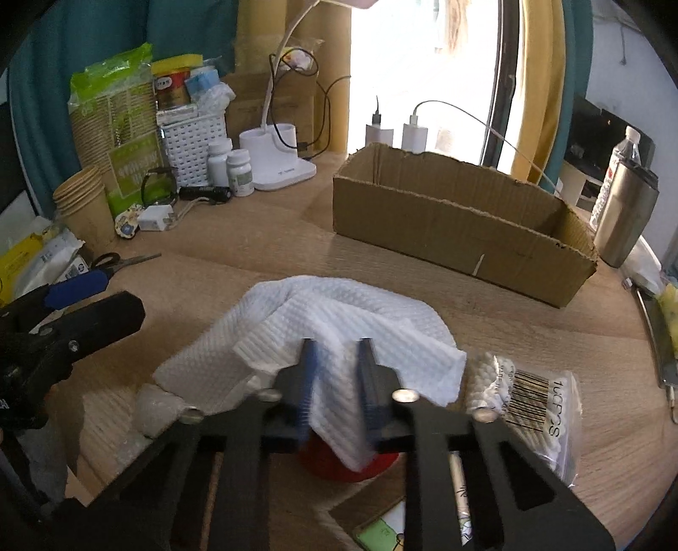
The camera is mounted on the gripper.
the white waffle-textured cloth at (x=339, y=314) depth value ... 133 mm.
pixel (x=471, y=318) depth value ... 189 mm.
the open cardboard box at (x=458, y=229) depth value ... 193 mm.
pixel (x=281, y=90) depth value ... 344 mm.
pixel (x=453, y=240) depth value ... 202 mm.
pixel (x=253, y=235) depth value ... 269 mm.
